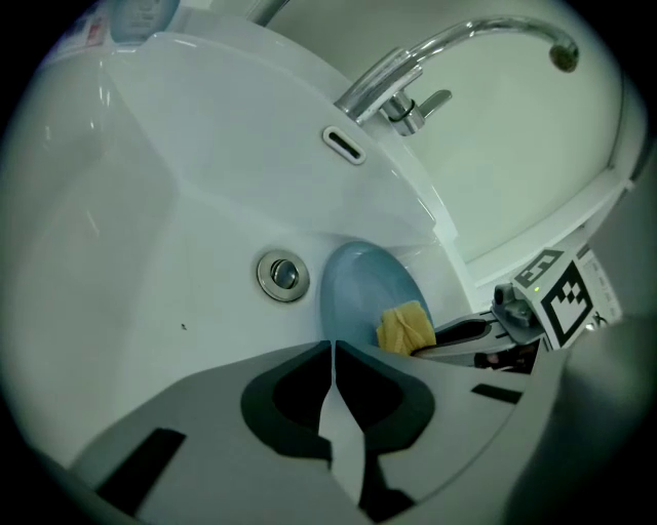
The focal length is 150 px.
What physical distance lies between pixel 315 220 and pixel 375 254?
0.121m

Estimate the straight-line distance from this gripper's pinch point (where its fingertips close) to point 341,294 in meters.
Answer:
0.096

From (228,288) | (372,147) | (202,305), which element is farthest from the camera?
(372,147)

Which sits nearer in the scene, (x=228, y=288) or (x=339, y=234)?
(x=228, y=288)

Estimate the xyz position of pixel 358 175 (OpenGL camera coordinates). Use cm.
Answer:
(3.3, 10.2, -16.4)

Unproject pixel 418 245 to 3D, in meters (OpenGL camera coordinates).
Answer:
(0.177, 0.036, -0.285)

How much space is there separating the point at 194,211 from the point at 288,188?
10.0 cm

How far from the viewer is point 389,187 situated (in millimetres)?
183

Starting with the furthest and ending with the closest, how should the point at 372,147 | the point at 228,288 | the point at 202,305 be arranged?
the point at 372,147 > the point at 228,288 > the point at 202,305

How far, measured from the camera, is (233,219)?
0.145 meters

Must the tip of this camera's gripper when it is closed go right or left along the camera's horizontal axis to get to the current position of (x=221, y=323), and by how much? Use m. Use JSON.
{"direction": "left", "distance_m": 0.096}

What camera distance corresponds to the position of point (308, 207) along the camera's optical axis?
0.178m

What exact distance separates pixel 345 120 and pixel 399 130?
4.15 inches

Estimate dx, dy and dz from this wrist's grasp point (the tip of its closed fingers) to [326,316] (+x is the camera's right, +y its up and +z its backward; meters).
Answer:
(-0.012, -0.011, -0.070)

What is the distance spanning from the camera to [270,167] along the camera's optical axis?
13.4 centimetres

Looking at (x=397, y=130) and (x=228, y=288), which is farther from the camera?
(x=397, y=130)

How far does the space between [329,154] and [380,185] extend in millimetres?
77

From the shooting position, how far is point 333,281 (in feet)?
0.675

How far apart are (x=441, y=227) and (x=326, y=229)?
35.5 cm

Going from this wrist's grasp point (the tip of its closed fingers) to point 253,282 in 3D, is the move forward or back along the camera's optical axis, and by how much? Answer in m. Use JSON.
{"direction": "forward", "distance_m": 0.030}

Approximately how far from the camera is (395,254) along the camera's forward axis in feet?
0.954

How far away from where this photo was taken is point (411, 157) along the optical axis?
0.230 meters

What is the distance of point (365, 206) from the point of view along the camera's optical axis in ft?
0.649

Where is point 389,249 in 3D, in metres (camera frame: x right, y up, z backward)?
(0.110, 0.025, -0.275)

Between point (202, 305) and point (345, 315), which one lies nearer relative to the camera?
point (202, 305)

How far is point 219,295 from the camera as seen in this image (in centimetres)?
11.4

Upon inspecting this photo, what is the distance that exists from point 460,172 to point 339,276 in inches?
21.57
